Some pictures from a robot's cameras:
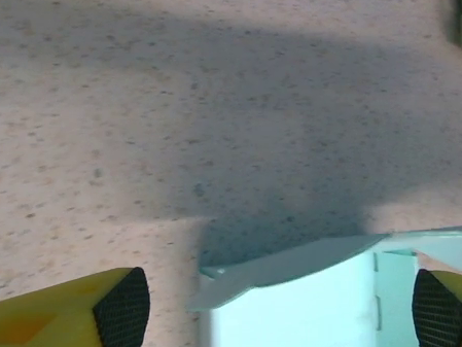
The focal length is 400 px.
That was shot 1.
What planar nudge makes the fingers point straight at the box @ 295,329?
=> right 1.1 cm, down 17.5 cm
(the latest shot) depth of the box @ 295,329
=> 28.4 cm
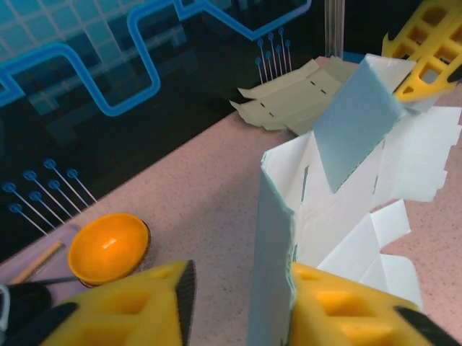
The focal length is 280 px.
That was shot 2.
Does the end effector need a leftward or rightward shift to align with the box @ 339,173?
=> right
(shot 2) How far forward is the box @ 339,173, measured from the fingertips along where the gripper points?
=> 5.1 cm
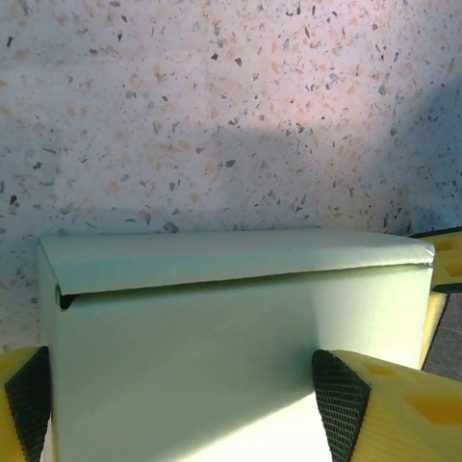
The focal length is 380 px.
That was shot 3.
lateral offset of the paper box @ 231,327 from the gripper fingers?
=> right 1.0 cm
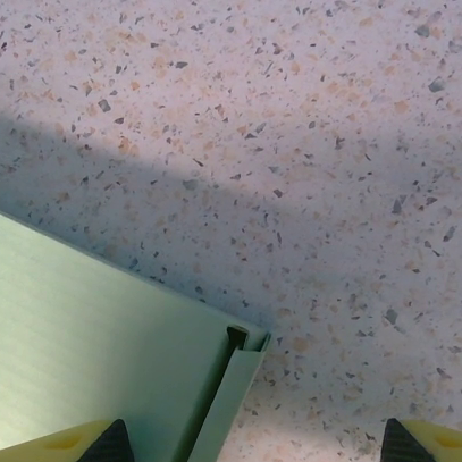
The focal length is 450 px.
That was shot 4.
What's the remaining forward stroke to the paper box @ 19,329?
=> 1.8 cm
